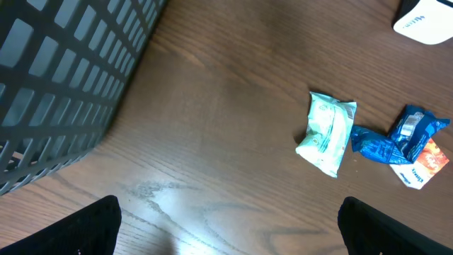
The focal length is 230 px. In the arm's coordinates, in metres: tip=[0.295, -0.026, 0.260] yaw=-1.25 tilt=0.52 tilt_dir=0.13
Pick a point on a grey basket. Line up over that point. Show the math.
Grey basket: pixel (73, 41)
Spot straight below the gripper: (208, 157)
Gap right in the picture ≈ -0.110 m
Gap up in the picture ≈ 0.103 m
Picture right, in the arm's axes = (cos(yaw), sin(yaw)) = (cos(-1.25), sin(-1.25)) = (0.315, -0.949)
Picture up, in the arm's axes = (-sin(yaw), cos(yaw)) = (0.949, 0.315)
Move = gap right × picture right + gap up × picture up = -0.110 × (0.315, -0.949) + 0.103 × (0.949, 0.315) = (0.063, 0.137) m
Goal = tip + move = (0.295, -0.026) + (0.063, 0.137) = (0.358, 0.111) m
Distance to move = √(0.063² + 0.137²) = 0.151 m
Lined up to begin with (within 0.02 m)? 0.151 ≥ 0.02, so no
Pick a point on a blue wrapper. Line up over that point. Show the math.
Blue wrapper: pixel (419, 125)
Spot straight below the gripper: (208, 157)
Gap right in the picture ≈ 0.327 m
Gap up in the picture ≈ 0.054 m
Picture right, in the arm's axes = (cos(yaw), sin(yaw)) = (cos(-1.25), sin(-1.25)) = (0.315, -0.949)
Picture up, in the arm's axes = (-sin(yaw), cos(yaw)) = (0.949, 0.315)
Move = gap right × picture right + gap up × picture up = 0.327 × (0.315, -0.949) + 0.054 × (0.949, 0.315) = (0.154, -0.293) m
Goal = tip + move = (0.295, -0.026) + (0.154, -0.293) = (0.449, -0.319) m
Distance to move = √(0.154² + (-0.293)²) = 0.331 m
Lined up to begin with (within 0.02 m)? 0.331 ≥ 0.02, so no
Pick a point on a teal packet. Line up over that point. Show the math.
Teal packet: pixel (321, 148)
Spot straight below the gripper: (208, 157)
Gap right in the picture ≈ 0.168 m
Gap up in the picture ≈ 0.017 m
Picture right, in the arm's axes = (cos(yaw), sin(yaw)) = (cos(-1.25), sin(-1.25)) = (0.315, -0.949)
Picture up, in the arm's axes = (-sin(yaw), cos(yaw)) = (0.949, 0.315)
Move = gap right × picture right + gap up × picture up = 0.168 × (0.315, -0.949) + 0.017 × (0.949, 0.315) = (0.069, -0.154) m
Goal = tip + move = (0.295, -0.026) + (0.069, -0.154) = (0.364, -0.180) m
Distance to move = √(0.069² + (-0.154)²) = 0.169 m
Lined up to begin with (within 0.02 m)? 0.169 ≥ 0.02, so no
